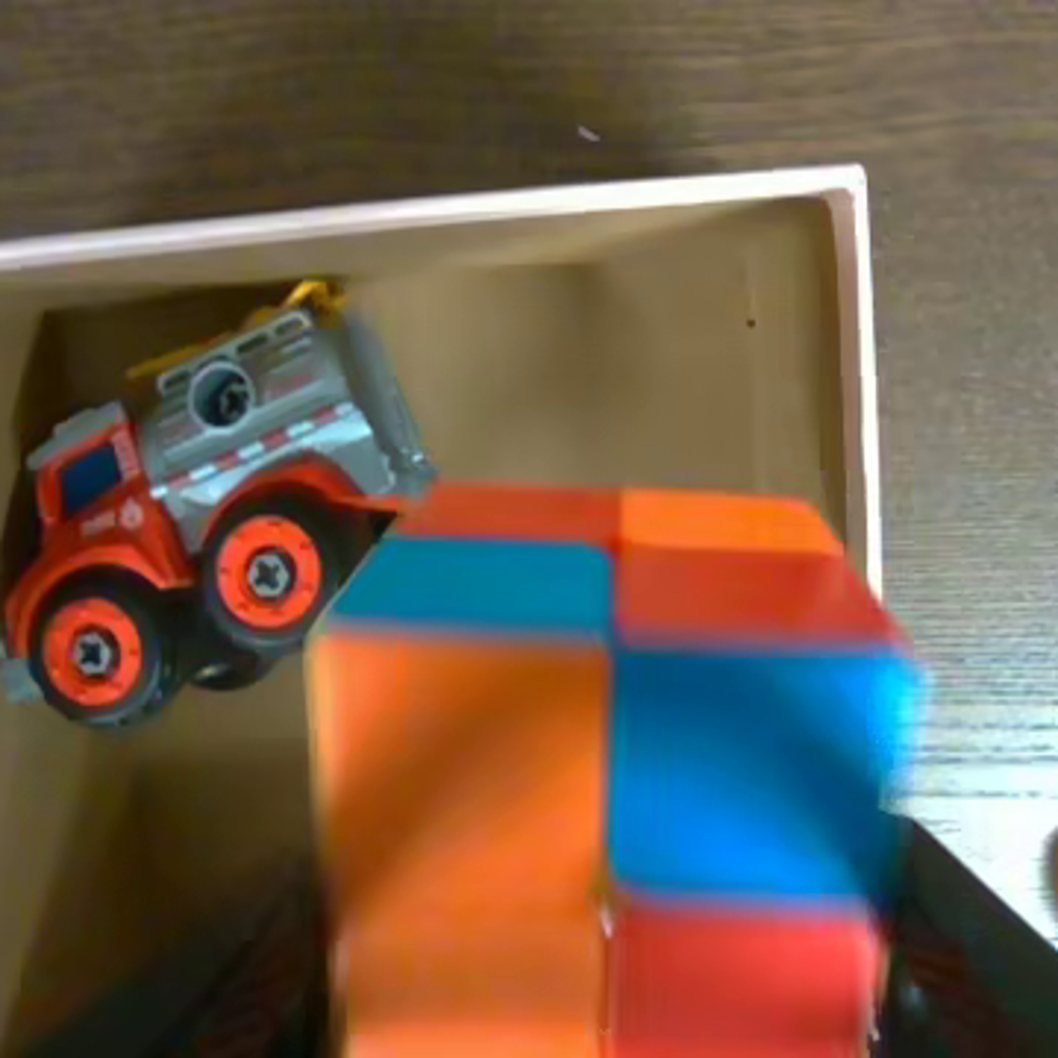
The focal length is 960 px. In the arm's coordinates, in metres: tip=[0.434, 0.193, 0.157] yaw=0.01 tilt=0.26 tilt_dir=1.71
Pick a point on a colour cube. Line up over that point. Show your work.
Colour cube: at (621, 680)
Where the gripper would land: (574, 875)
Error right in the picture ≈ 0.004 m
Error up in the picture ≈ 0.026 m
Picture right, in the arm's axes = (cos(yaw), sin(yaw)) = (cos(0.01), sin(0.01)) = (1.000, 0.010)
Picture up, in the arm's axes = (-sin(yaw), cos(yaw)) = (-0.010, 1.000)
Move = error right × picture right + error up × picture up = 0.004 × (1.000, 0.010) + 0.026 × (-0.010, 1.000) = (0.004, 0.026) m
Goal = tip + move = (0.434, 0.193) + (0.004, 0.026) = (0.438, 0.219) m
Length of the move = √(0.004² + 0.026²) = 0.026 m
Lined up before moving (within 0.02 m)? 0.026 ≥ 0.02, so no
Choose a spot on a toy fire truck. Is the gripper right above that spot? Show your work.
Toy fire truck: at (216, 504)
Where the gripper would land: (574, 875)
Error right in the picture ≈ -0.081 m
Error up in the picture ≈ 0.021 m
Picture right, in the arm's axes = (cos(yaw), sin(yaw)) = (cos(0.01), sin(0.01)) = (1.000, 0.010)
Picture up, in the arm's axes = (-sin(yaw), cos(yaw)) = (-0.010, 1.000)
Move = error right × picture right + error up × picture up = -0.081 × (1.000, 0.010) + 0.021 × (-0.010, 1.000) = (-0.081, 0.020) m
Goal = tip + move = (0.434, 0.193) + (-0.081, 0.020) = (0.353, 0.213) m
Length of the move = √((-0.081)² + 0.020²) = 0.083 m
Lined up (within 0.02 m)? 0.083 ≥ 0.02, so no
